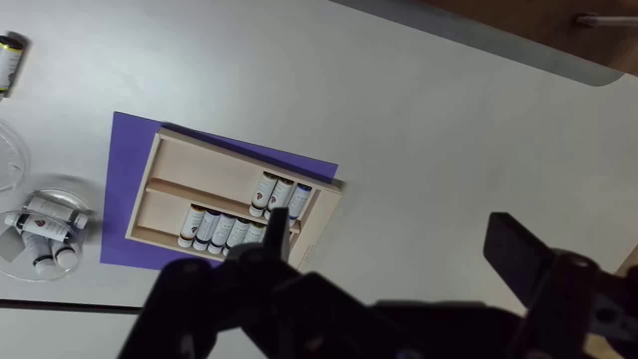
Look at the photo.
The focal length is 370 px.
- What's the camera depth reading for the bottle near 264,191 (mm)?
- Approximately 558 millimeters.
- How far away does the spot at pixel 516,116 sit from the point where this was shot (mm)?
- Approximately 613 millimeters.
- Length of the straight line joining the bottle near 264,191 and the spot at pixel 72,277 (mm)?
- Approximately 347 millimeters.
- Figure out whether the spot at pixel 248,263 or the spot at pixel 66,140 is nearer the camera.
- The spot at pixel 248,263.
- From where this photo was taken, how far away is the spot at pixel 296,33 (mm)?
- Approximately 485 millimeters.
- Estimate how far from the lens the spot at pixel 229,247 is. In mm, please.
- Approximately 601 millimeters.
